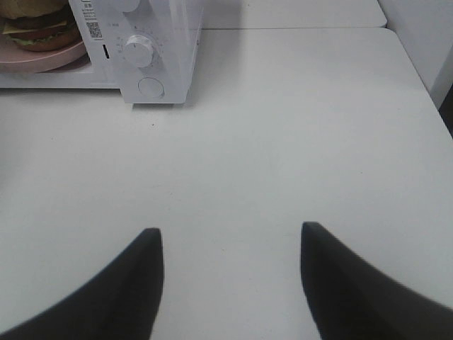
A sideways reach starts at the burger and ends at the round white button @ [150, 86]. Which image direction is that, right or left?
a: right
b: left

a

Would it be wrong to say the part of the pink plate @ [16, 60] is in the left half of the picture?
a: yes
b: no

b

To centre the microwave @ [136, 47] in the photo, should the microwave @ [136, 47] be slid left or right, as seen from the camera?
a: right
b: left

a

